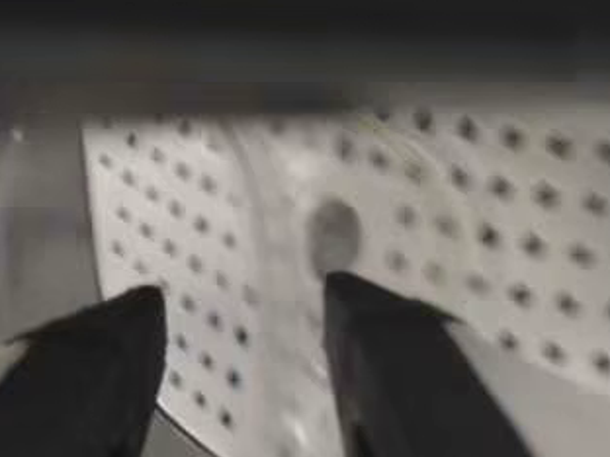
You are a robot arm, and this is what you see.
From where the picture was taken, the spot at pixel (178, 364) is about 11.0 inches away.
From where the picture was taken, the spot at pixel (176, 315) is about 11.0 inches away.
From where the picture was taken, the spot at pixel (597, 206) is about 8.1 inches away.
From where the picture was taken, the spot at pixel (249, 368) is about 10.4 inches away.
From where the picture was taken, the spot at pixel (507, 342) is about 8.7 inches away.
